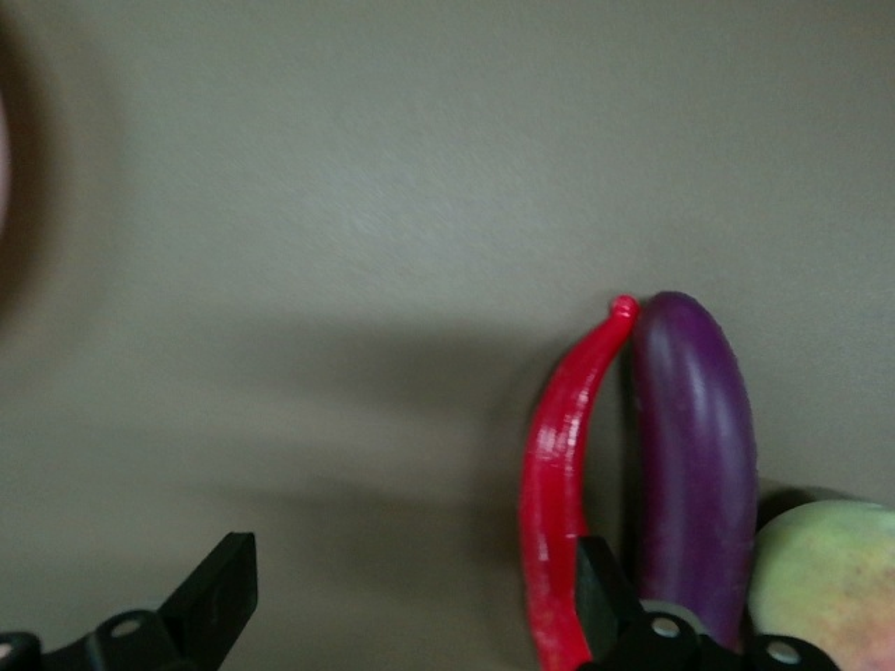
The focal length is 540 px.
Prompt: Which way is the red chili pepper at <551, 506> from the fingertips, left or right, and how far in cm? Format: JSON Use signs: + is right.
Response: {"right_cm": 4.7}

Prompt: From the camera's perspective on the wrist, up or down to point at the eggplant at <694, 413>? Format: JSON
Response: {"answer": "up"}

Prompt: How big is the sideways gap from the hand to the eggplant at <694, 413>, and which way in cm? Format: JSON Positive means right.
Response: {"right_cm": 9.5}

